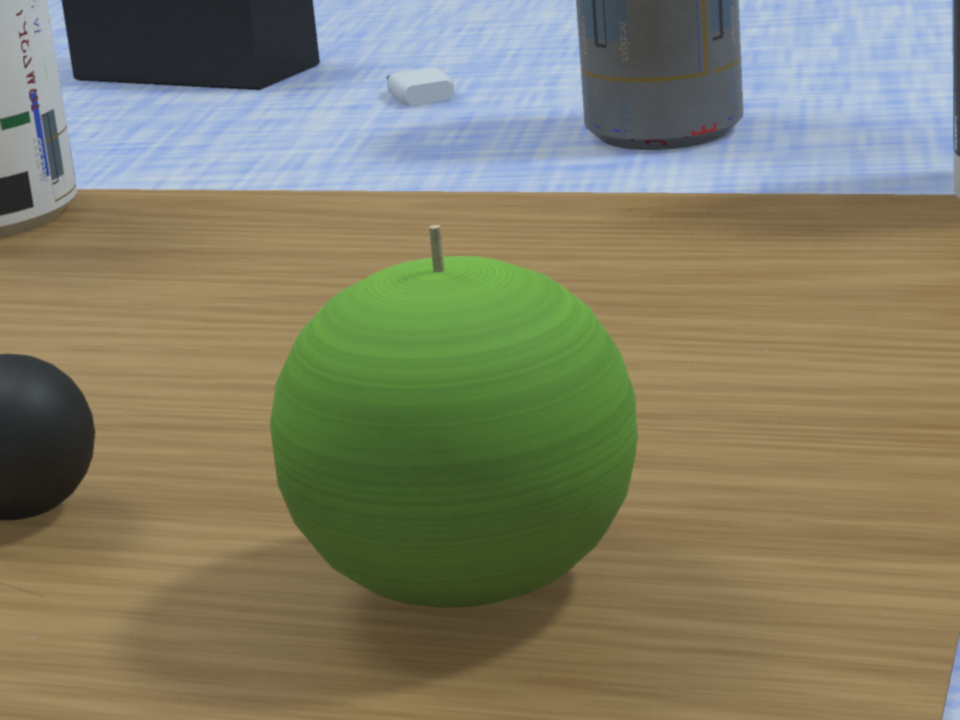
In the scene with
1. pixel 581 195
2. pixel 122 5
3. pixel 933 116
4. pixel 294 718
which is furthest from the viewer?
pixel 122 5

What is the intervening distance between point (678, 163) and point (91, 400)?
0.934 feet

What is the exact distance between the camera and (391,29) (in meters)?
1.099

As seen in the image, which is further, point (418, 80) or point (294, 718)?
point (418, 80)

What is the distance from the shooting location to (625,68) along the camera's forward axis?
824mm

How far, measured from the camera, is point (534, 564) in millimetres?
456

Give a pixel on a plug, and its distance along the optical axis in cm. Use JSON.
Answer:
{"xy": [420, 86], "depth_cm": 93.5}

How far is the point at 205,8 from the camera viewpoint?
99.1 centimetres

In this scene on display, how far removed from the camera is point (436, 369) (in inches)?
17.40

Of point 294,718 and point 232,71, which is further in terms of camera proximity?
point 232,71

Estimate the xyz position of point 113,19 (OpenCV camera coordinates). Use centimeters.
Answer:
(-17.6, -16.4, 102.0)

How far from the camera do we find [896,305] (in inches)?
25.31

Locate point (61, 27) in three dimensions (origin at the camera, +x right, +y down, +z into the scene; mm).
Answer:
(-233, -185, 1179)

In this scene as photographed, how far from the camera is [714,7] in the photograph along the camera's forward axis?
0.818 metres

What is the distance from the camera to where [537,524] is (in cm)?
44.8

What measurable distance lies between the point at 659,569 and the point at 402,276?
92 mm

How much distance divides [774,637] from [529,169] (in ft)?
1.301

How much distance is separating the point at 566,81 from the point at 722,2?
14.9cm
